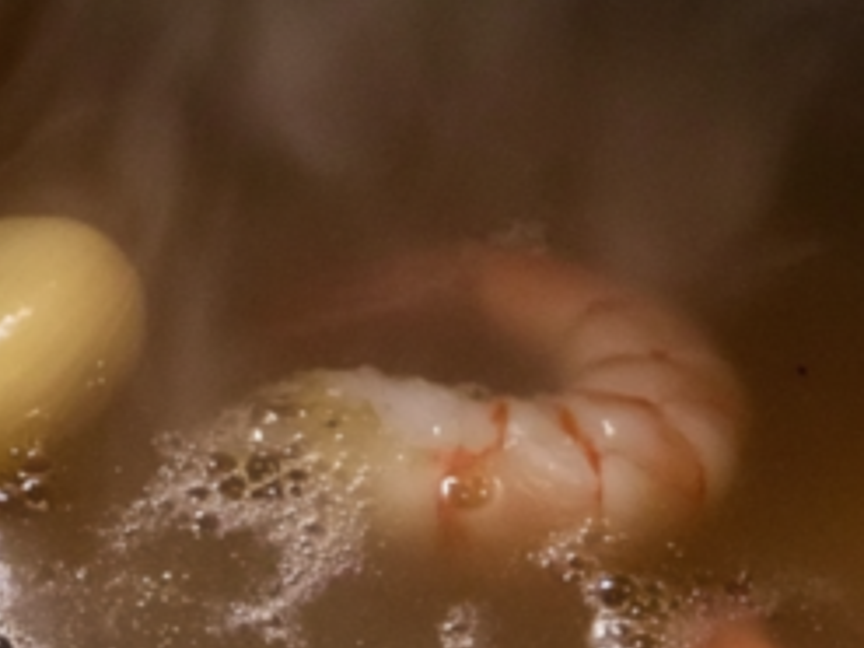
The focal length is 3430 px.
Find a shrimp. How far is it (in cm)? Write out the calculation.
Location: (526, 446)
Edges: (253, 432), (739, 401)
Span in pixels = √((739 - 253)² + (432 - 401)²) = 487 px
Physical span ≈ 4.9 cm
Depth = focal length · physical span / span in pixels = 3430 · 4.9 / 487 = 34.5 cm
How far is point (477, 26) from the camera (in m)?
0.412
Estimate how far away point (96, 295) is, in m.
0.357
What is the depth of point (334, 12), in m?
0.415
